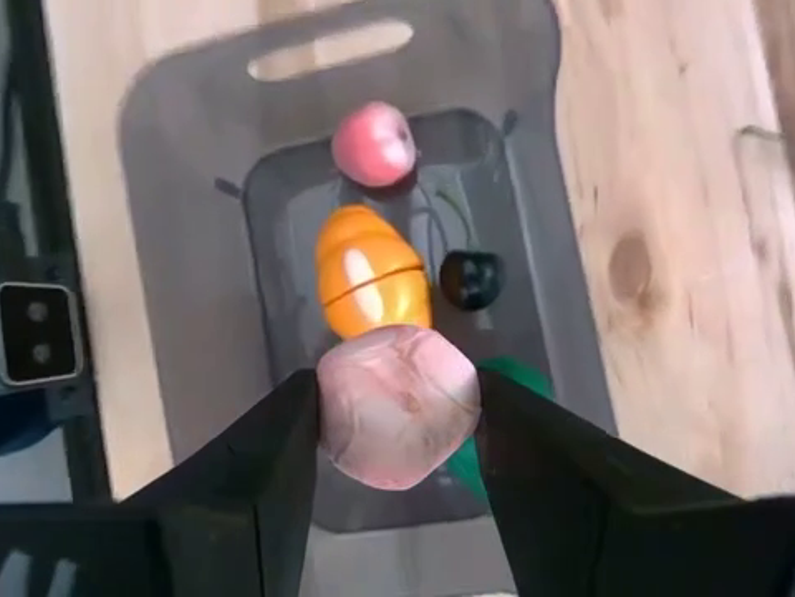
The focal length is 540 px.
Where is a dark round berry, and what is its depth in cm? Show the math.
Location: (472, 279)
Endpoints: (439, 278), (501, 283)
Span in the image = √((501 − 439)² + (283 − 278)²) = 62 px
Real span ≈ 2.4 cm
Distance from the camera = focal length × real span ÷ span in the image = 540 × 2.4 ÷ 62 = 20.9 cm
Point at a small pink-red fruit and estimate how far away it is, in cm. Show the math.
Location: (375, 145)
Endpoints: (346, 117), (406, 177)
Span in the image = √((406 − 346)² + (177 − 117)²) = 85 px
Real span ≈ 3.3 cm
Distance from the camera = focal length × real span ÷ span in the image = 540 × 3.3 ÷ 85 = 21.0 cm
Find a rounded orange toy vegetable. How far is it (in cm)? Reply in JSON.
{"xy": [366, 282], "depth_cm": 20.4}
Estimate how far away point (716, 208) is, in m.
0.219
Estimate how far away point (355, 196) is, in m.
0.243
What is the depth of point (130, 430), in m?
0.259
